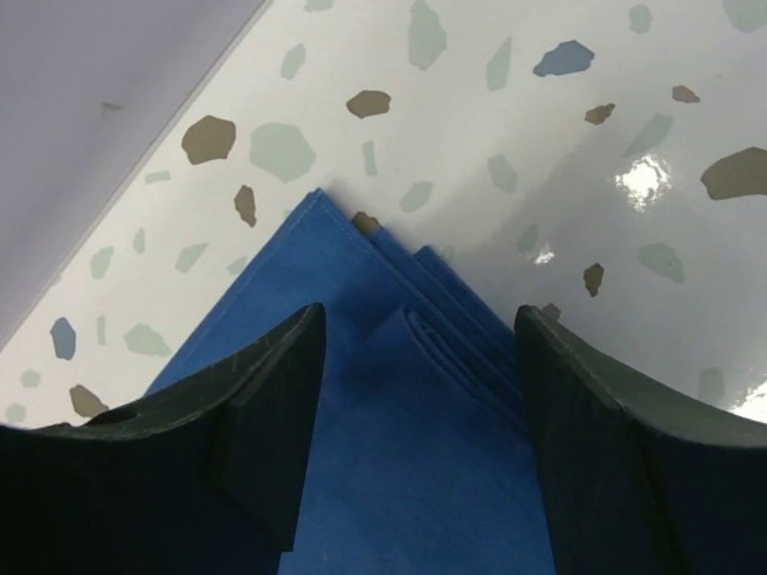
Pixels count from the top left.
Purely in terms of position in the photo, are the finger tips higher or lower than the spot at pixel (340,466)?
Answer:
higher
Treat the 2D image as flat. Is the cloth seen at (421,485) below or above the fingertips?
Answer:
below
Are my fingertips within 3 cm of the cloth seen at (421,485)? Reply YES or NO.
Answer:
NO
